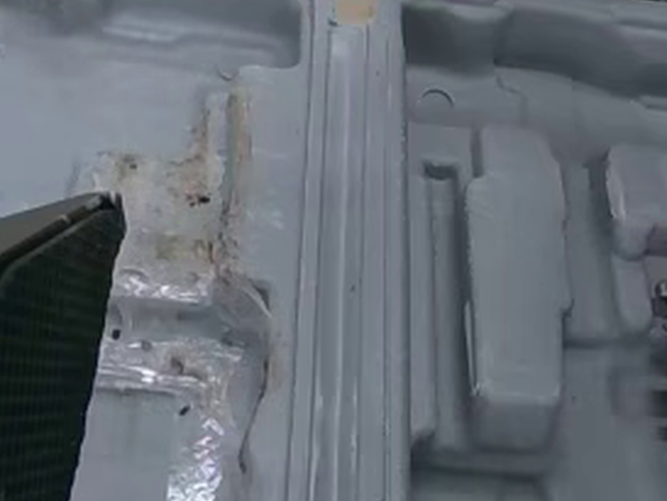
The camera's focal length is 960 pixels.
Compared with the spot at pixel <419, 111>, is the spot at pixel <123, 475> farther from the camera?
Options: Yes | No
No

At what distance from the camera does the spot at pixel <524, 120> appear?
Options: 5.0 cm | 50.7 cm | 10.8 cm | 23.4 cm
23.4 cm

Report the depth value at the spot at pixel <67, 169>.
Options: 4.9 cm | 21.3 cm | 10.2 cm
21.3 cm

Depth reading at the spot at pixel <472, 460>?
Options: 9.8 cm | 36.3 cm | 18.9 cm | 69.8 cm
18.9 cm

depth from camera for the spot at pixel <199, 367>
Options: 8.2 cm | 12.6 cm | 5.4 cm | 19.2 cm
19.2 cm

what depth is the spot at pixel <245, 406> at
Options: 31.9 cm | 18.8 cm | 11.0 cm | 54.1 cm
18.8 cm

